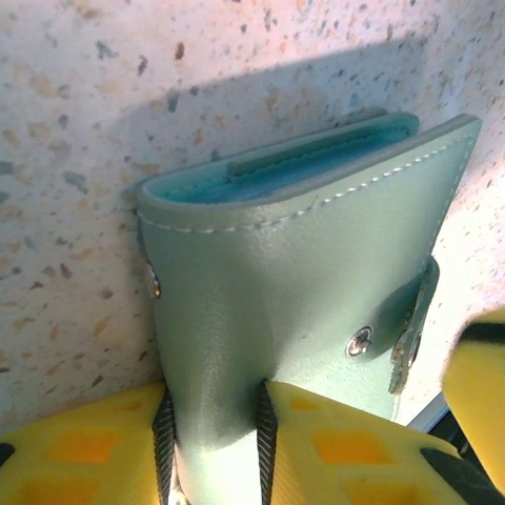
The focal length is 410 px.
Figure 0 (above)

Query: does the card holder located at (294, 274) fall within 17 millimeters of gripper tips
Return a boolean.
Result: False
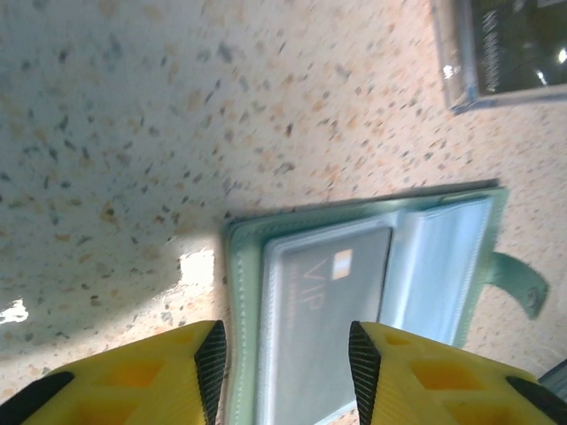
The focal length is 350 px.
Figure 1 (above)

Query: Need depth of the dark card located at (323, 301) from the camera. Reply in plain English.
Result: Approximately 130 millimeters.
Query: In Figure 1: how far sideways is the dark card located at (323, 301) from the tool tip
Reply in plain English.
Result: I'd say 13 millimeters to the right.
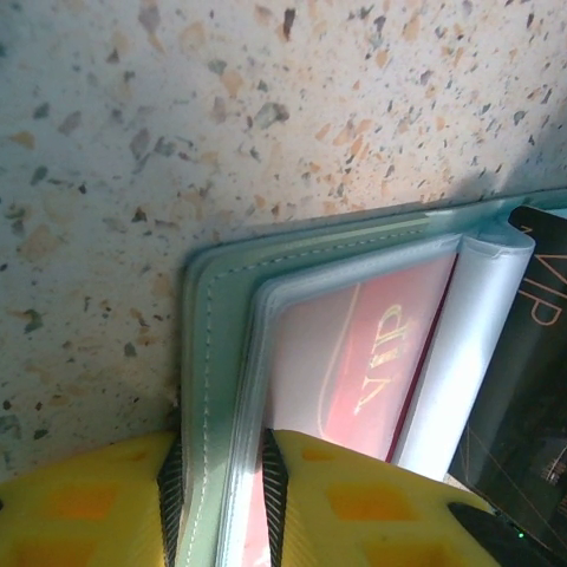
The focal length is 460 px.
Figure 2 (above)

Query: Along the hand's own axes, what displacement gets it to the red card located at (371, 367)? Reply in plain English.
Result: I'd say 33 millimeters to the right, 9 millimeters up and 17 millimeters forward.
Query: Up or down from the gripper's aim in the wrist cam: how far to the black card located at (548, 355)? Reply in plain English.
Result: About 8 millimeters up.
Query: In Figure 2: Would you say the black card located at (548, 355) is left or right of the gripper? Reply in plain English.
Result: I'd say right.
